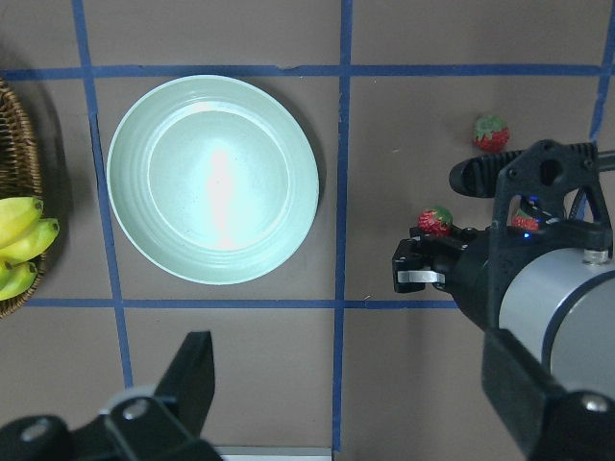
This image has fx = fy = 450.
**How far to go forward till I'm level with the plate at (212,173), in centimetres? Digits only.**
28.7

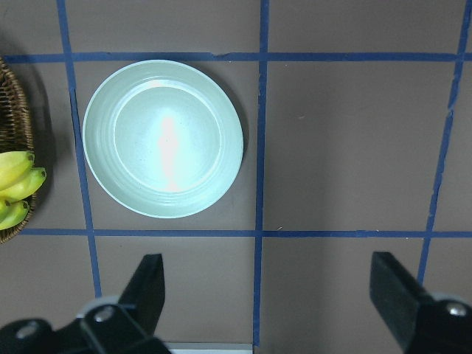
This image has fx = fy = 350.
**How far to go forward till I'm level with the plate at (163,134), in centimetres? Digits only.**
29.4

